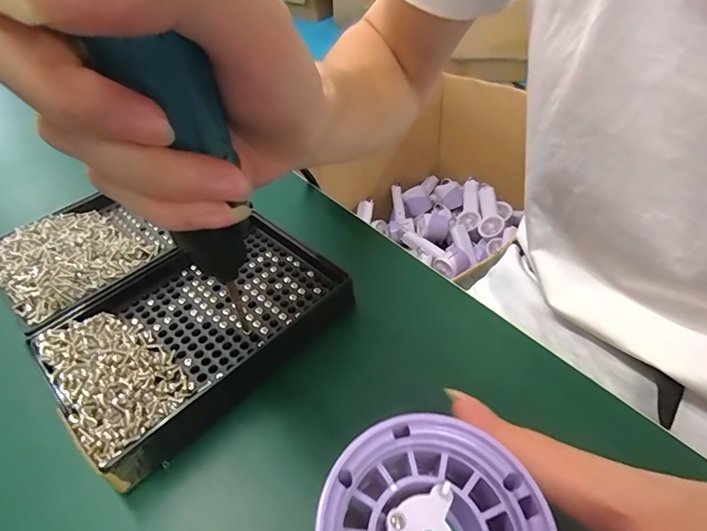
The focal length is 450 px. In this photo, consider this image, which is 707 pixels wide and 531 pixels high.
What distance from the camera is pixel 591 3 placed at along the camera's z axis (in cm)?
20.8

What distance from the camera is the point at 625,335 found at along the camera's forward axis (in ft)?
0.850

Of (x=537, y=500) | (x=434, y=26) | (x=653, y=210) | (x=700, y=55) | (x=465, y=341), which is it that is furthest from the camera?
(x=434, y=26)

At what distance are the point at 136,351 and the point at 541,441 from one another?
0.570 feet

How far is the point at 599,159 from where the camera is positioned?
9.35 inches

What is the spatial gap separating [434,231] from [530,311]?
82.5 centimetres

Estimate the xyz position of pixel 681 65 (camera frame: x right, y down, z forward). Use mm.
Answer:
(143, -87, 197)

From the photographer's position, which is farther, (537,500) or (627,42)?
(627,42)

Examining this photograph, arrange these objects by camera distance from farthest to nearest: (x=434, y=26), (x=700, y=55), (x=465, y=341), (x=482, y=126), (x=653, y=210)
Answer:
(x=482, y=126) → (x=434, y=26) → (x=465, y=341) → (x=653, y=210) → (x=700, y=55)

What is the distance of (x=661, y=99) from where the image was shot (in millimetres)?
207

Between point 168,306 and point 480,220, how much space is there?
991 mm

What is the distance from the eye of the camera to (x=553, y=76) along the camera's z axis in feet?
0.781

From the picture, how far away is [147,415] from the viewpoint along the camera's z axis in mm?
186

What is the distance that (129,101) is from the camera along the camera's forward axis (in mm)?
113

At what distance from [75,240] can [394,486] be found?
22.8 cm

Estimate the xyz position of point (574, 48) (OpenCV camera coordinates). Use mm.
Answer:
(108, -106, 221)

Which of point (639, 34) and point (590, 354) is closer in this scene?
point (639, 34)

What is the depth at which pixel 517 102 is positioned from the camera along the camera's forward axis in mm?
1216

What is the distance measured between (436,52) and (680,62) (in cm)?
18.2

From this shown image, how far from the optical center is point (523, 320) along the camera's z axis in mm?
336

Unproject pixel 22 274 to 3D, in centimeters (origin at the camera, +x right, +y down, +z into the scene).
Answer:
(-17.3, 0.5, 23.8)

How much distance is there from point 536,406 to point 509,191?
1.083 metres

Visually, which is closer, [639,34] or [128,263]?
[639,34]
